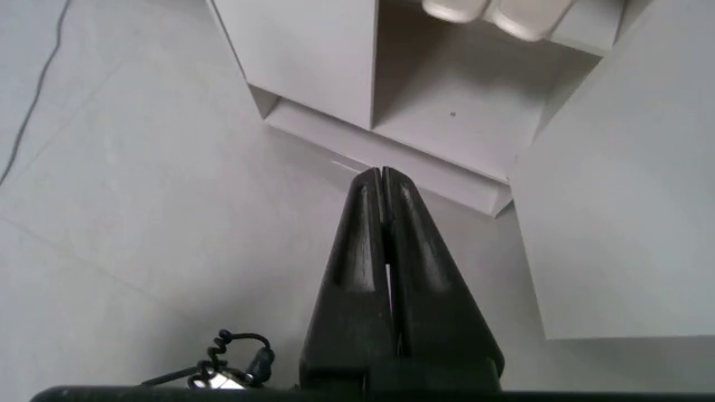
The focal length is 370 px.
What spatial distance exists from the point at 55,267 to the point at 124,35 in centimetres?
64.2

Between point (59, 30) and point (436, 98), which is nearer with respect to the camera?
point (436, 98)

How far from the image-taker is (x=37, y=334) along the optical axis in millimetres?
717

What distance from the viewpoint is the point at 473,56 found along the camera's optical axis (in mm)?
726

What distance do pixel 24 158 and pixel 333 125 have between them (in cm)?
74.0

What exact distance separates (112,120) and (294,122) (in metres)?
0.454

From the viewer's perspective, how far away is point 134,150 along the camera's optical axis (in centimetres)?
84.4

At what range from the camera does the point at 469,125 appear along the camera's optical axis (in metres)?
0.659

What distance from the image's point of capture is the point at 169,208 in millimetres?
777

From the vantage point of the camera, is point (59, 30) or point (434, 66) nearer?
point (434, 66)

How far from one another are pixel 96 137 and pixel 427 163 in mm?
777

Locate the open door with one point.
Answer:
(627, 223)

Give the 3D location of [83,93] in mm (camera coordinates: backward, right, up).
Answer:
(-928, -695, 272)

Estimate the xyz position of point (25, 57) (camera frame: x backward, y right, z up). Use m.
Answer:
(-1.001, -0.907, 0.390)

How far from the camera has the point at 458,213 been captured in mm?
740

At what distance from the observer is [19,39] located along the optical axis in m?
1.032

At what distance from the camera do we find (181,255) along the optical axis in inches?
29.46
